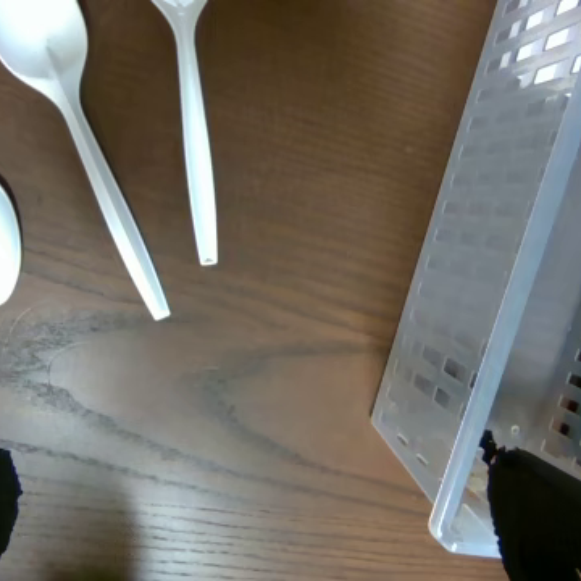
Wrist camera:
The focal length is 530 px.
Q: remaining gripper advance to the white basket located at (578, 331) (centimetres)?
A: Around 17.9 centimetres.
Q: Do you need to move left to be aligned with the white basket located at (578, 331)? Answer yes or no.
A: No.
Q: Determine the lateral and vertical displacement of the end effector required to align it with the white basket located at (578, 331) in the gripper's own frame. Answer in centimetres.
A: 18.5 centimetres to the right, 7.5 centimetres down.
